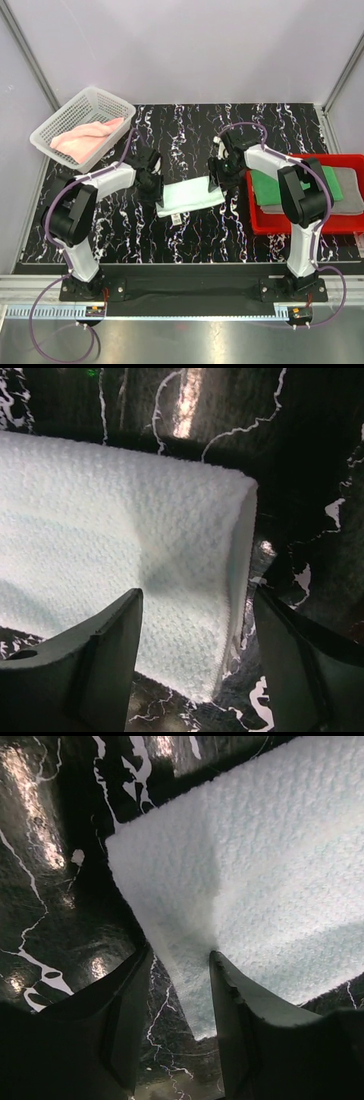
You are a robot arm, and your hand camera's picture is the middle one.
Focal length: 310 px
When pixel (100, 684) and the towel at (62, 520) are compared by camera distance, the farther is the towel at (62, 520).
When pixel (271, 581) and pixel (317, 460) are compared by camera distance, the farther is pixel (271, 581).
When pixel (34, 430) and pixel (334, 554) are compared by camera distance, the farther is pixel (34, 430).
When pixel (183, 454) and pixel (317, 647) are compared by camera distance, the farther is pixel (183, 454).
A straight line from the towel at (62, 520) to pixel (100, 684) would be 8.6 centimetres long.
